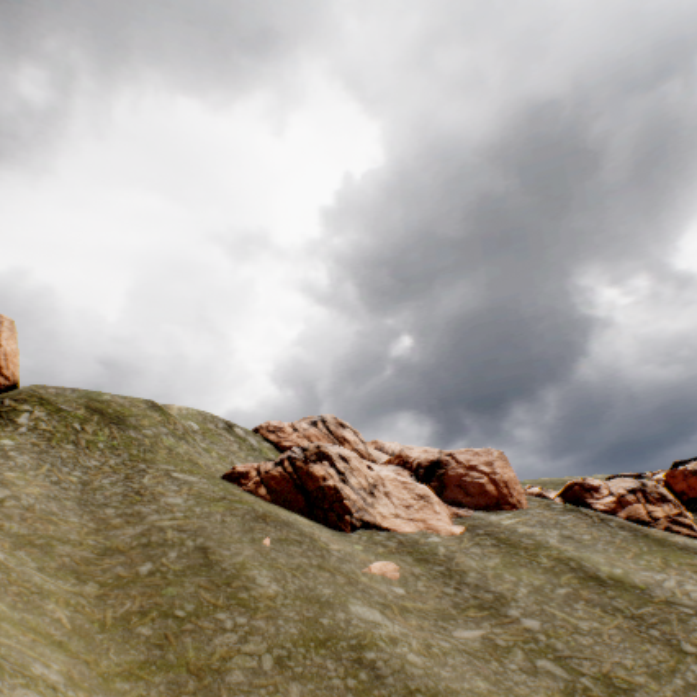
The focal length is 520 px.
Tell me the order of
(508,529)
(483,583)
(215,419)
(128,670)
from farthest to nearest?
(215,419), (508,529), (483,583), (128,670)

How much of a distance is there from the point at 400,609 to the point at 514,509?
816 inches

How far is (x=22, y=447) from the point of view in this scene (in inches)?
1425

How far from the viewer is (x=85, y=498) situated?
31.7 meters

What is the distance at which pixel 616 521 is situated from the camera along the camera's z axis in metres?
39.5

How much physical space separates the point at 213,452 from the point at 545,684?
36903 mm

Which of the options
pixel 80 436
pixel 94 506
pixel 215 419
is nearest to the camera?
pixel 94 506

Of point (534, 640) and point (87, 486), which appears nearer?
point (534, 640)

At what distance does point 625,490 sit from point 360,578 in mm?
32744

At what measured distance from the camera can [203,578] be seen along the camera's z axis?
2332cm

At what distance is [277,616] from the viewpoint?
2105 centimetres

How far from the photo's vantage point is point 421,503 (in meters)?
40.1

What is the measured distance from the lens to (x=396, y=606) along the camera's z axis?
2482 cm

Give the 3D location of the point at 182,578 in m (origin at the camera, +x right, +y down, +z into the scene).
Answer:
(-7.86, 10.96, 23.15)

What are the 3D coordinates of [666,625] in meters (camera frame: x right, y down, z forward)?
(15.26, 13.56, 25.13)

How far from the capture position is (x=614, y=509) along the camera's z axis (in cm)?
4666

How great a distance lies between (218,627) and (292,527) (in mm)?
12174

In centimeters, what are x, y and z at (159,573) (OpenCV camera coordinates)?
(-907, 1088, 2343)

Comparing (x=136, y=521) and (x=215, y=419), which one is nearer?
(x=136, y=521)

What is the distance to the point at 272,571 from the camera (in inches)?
983

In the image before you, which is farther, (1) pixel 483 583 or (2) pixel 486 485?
(2) pixel 486 485

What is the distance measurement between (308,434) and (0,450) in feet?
115

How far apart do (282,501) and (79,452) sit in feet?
54.1
